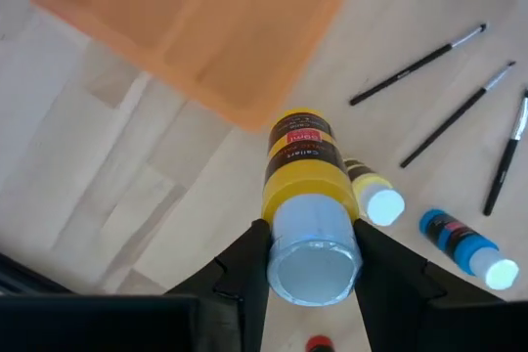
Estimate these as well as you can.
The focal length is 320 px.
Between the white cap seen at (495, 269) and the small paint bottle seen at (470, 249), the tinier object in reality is the white cap.
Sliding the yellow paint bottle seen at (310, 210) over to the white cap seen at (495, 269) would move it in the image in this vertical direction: down.
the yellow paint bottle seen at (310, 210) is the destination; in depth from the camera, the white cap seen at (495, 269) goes closer
